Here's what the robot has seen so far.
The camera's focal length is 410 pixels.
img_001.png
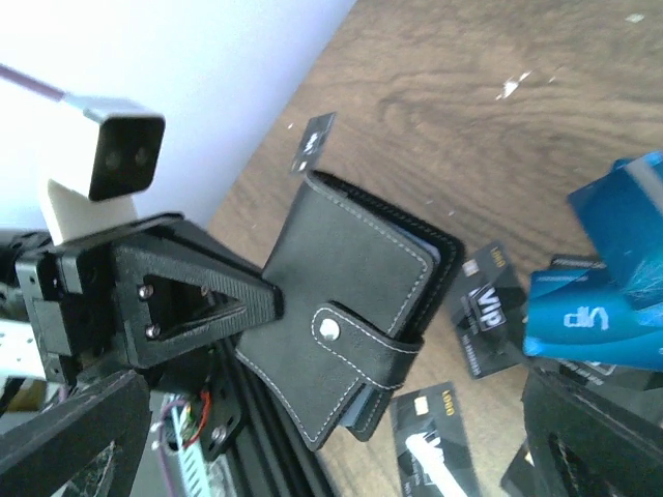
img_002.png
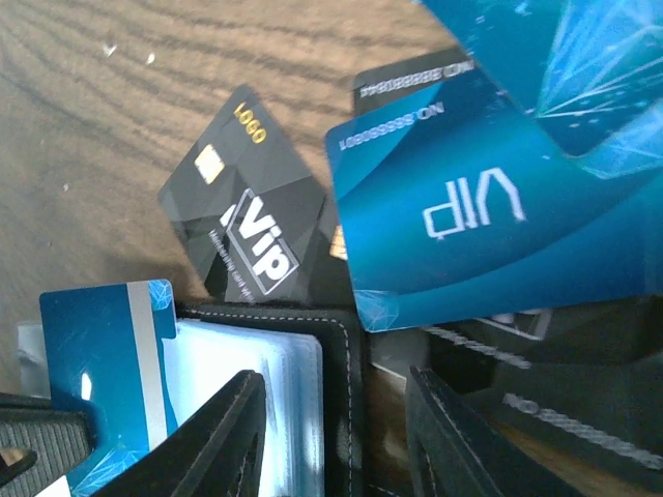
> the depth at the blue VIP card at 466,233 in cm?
9 centimeters
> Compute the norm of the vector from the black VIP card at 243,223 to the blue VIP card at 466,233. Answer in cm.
7 centimeters
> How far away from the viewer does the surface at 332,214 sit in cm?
11 centimeters
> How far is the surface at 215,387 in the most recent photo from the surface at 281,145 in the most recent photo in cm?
7 centimeters
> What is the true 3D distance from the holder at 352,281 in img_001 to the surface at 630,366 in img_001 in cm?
16 centimeters
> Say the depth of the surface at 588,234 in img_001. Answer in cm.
24 centimeters
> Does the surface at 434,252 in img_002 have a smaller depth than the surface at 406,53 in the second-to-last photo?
yep
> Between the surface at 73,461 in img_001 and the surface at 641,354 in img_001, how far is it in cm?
25 centimeters
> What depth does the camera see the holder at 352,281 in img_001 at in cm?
16 centimeters
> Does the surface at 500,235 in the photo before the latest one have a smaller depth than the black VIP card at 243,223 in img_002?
nope
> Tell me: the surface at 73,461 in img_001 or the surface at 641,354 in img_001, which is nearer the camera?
the surface at 73,461 in img_001
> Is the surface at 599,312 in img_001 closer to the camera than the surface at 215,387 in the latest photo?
nope
